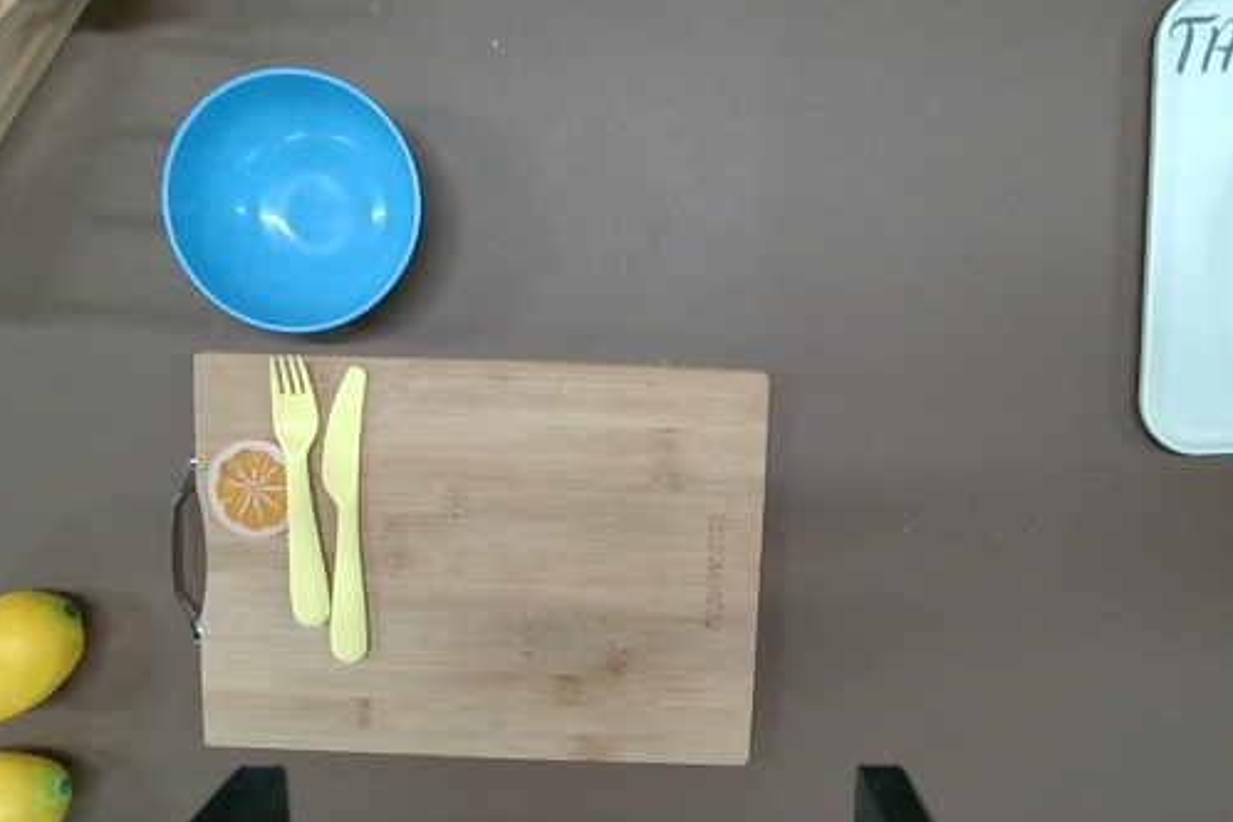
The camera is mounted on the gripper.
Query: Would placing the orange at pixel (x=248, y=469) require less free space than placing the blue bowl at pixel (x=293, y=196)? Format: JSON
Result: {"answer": "yes"}
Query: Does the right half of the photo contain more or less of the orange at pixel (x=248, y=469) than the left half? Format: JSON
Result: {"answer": "less"}
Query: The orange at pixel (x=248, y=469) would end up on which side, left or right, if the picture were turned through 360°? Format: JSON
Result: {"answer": "left"}
